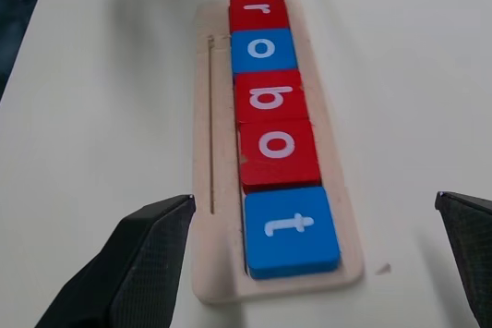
the on-screen vertical direction for getting the blue block at column 292, row 241 to the red tile is up
For the blue block at column 292, row 241 to end up where the red block at column 278, row 151 is, the camera-frame move is 0.005 m left, 0.034 m up and 0.021 m forward.
